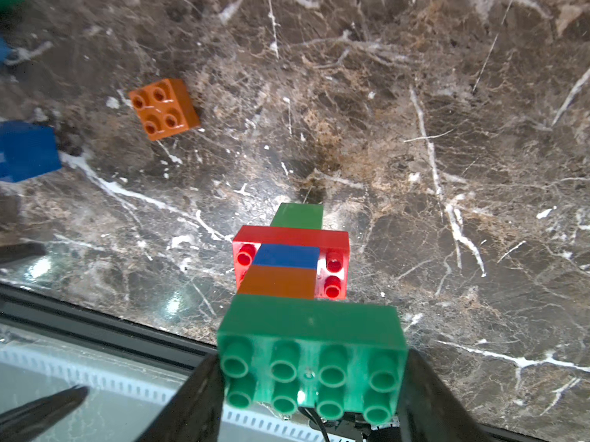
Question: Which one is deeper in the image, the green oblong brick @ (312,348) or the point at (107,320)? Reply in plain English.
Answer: Between the point at (107,320) and the green oblong brick @ (312,348), the object deeper in the scene is the point at (107,320).

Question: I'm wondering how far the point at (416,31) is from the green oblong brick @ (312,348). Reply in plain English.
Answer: Going straight from the green oblong brick @ (312,348) to the point at (416,31) covers 7.4 inches.

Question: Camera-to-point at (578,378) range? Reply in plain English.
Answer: Along the camera's viewing axis, the point at (578,378) is 10.7 inches out.

